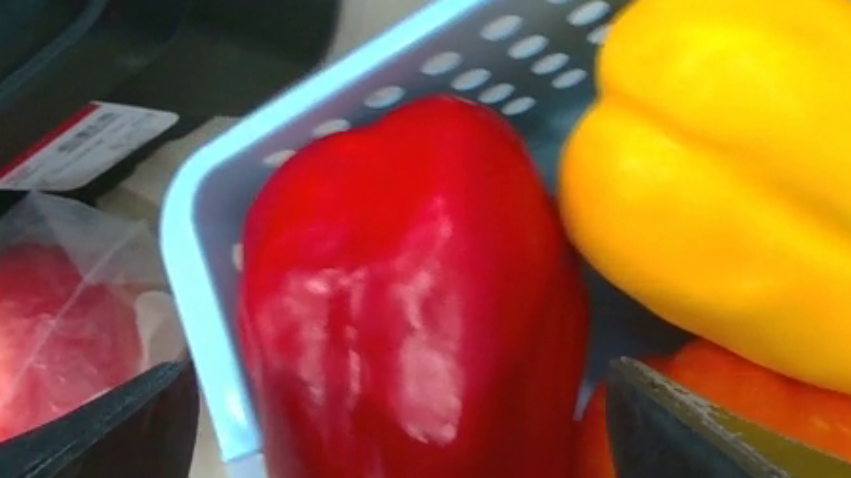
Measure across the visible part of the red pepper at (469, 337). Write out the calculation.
Physical span ≈ 7.1 cm
Edges: (248, 382), (590, 313)
Span in pixels = sqrt((590 - 248)^2 + (382 - 313)^2) = 349 px
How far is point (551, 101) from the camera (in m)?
0.205
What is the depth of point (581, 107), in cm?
21.2
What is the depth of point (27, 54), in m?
0.172
